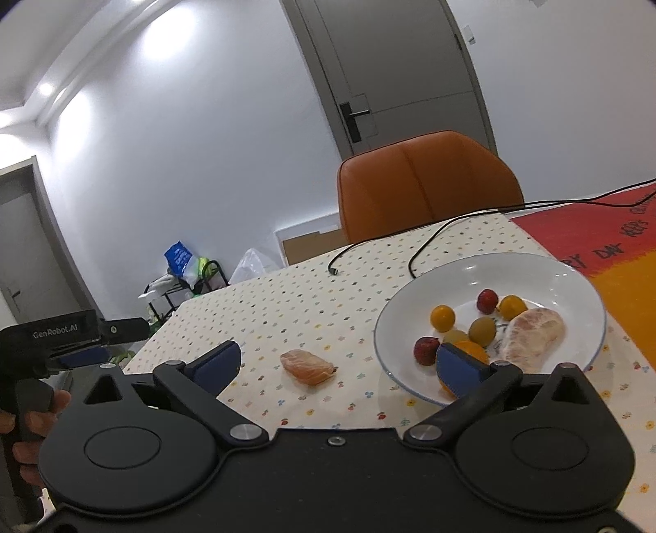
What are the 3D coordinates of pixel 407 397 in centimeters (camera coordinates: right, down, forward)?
(5.6, 10.0, 22.5)

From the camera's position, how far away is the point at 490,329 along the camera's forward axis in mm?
226

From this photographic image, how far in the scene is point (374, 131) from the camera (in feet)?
4.900

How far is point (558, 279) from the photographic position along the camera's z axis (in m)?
0.232

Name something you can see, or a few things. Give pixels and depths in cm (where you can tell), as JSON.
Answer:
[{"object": "white plate", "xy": [512, 270], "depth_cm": 27.8}, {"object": "peeled pinkish citrus segment", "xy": [308, 367], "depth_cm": 27.4}, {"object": "orange", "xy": [471, 350]}, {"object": "large peeled segment", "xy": [533, 335], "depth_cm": 20.1}]

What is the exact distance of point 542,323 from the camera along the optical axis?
0.680 feet

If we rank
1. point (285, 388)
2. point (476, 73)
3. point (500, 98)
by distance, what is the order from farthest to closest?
point (476, 73) > point (500, 98) > point (285, 388)

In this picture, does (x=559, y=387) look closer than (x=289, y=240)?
Yes

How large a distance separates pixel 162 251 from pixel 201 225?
416 mm

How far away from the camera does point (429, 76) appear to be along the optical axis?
1.326 m

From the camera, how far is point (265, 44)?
4.331ft

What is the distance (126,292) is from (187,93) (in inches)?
65.34

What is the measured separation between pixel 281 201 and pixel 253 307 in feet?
4.367

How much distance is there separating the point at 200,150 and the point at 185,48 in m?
0.699

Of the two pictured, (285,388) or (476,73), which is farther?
(476,73)

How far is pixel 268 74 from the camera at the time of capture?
1.402 meters

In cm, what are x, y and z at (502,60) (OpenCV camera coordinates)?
(71.8, -91.5, 94.9)

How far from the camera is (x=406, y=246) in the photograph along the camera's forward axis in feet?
1.600
